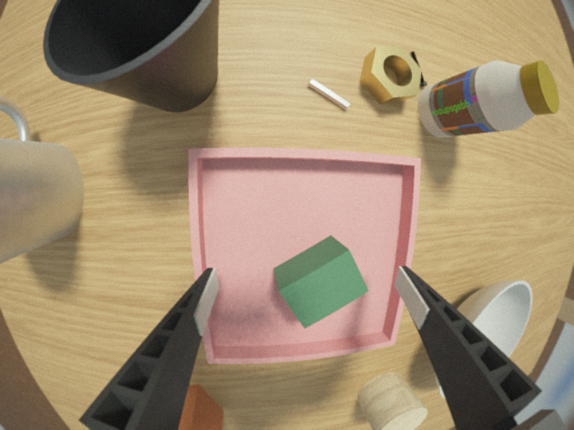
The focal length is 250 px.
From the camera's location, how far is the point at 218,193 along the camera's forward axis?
0.514 ft

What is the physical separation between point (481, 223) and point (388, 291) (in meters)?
0.122

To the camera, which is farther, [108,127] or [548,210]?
[548,210]

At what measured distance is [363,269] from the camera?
18.0 centimetres

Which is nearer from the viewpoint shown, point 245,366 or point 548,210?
point 245,366

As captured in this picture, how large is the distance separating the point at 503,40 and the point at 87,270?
0.494 metres

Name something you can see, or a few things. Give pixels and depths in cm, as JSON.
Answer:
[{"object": "tray", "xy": [287, 221], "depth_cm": 16.6}, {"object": "nut", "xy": [399, 68], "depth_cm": 15.3}, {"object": "bottle", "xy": [488, 99], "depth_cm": 10.1}, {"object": "cylinder", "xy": [391, 403], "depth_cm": 17.1}, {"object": "block", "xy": [320, 281], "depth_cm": 13.8}, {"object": "bolt", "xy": [422, 81], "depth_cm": 16.1}]

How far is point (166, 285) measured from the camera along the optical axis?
164 mm

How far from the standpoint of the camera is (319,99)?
0.158 meters

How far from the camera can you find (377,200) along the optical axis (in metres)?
0.173

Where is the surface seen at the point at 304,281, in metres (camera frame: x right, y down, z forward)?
(0.010, 0.037, 0.137)

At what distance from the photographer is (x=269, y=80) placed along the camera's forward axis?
15.2cm

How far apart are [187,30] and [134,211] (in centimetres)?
13.3

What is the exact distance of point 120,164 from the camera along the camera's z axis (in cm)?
14.6

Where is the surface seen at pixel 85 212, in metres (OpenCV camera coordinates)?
(-0.150, -0.002, 0.146)

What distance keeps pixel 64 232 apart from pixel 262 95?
0.175 metres

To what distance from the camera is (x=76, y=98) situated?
130 millimetres

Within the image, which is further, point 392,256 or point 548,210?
point 548,210
